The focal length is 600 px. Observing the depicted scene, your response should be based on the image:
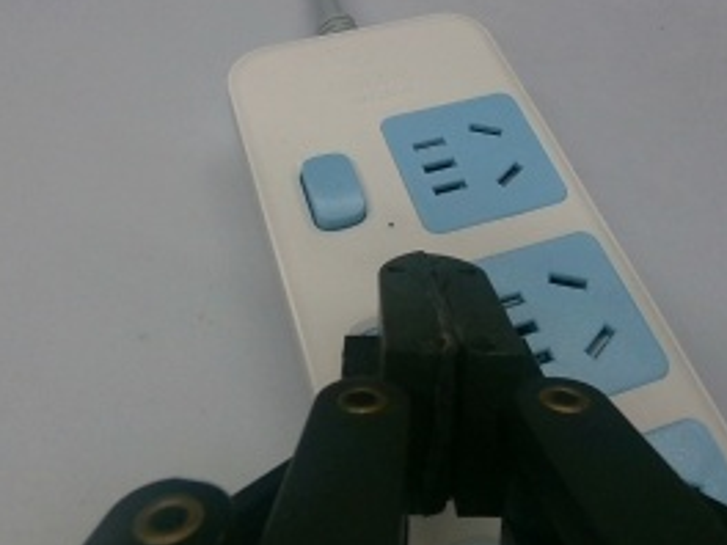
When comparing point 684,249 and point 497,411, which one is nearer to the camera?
point 497,411

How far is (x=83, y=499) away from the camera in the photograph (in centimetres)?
12.7

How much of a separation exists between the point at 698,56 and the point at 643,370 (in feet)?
0.460

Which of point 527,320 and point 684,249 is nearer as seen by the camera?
point 527,320

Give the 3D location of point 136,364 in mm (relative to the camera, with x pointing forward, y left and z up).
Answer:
(142, 53, -22)

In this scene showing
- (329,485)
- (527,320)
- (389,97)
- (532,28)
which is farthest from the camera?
(532,28)

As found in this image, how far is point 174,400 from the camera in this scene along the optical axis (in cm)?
13.8

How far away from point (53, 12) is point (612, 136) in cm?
19.0

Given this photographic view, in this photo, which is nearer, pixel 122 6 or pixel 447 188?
pixel 447 188

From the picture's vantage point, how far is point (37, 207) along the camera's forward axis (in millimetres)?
164

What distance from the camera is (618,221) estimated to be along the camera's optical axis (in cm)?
16.4

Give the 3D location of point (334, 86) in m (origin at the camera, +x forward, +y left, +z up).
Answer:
(0.147, 0.007, 0.046)

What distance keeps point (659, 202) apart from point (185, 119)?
0.461 feet

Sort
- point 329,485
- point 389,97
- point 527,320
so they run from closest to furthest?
point 329,485 → point 527,320 → point 389,97

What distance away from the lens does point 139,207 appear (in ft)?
0.540

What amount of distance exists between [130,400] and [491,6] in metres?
0.173

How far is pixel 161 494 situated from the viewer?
0.061 metres

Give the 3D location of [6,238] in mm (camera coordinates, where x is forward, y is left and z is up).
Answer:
(159, 94, 9)

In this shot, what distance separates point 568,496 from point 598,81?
6.64 inches

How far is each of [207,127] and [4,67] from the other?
73mm

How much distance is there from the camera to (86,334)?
14.6 centimetres

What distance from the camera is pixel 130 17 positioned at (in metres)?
0.204

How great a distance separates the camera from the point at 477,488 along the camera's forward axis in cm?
7.6
